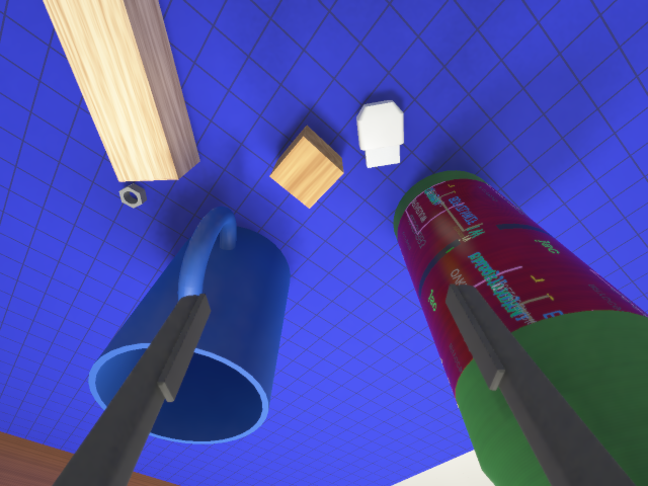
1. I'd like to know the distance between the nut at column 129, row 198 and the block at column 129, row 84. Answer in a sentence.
The Euclidean distance from the nut at column 129, row 198 to the block at column 129, row 84 measures 8.6 cm.
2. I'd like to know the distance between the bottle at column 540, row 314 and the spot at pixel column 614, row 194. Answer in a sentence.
The Euclidean distance from the bottle at column 540, row 314 to the spot at pixel column 614, row 194 measures 17.1 cm.
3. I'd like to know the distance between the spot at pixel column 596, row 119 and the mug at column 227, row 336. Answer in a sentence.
The Euclidean distance from the spot at pixel column 596, row 119 to the mug at column 227, row 336 measures 23.1 cm.
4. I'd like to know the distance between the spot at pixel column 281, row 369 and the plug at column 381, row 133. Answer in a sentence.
The Euclidean distance from the spot at pixel column 281, row 369 to the plug at column 381, row 133 measures 23.7 cm.
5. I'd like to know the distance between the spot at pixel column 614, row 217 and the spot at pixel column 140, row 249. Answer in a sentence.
The Euclidean distance from the spot at pixel column 614, row 217 to the spot at pixel column 140, row 249 measures 33.2 cm.
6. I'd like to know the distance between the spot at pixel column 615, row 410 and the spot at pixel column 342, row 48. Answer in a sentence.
The Euclidean distance from the spot at pixel column 615, row 410 to the spot at pixel column 342, row 48 measures 17.2 cm.
